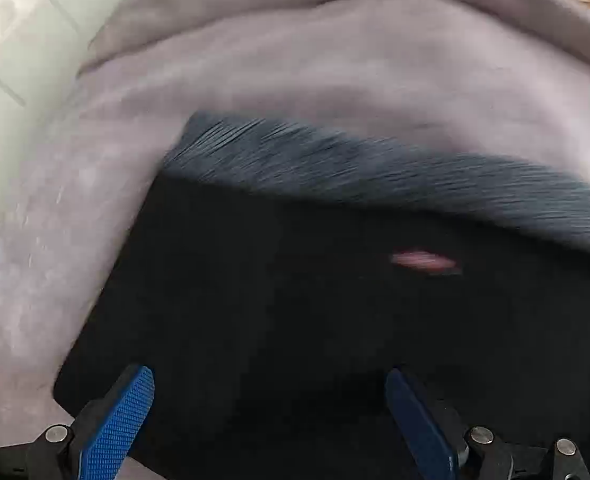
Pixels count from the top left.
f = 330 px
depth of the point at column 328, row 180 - 0.176 m
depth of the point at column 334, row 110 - 0.216 m
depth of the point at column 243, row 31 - 0.284 m
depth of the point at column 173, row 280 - 0.182 m
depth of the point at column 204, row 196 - 0.202 m
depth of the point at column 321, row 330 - 0.150 m
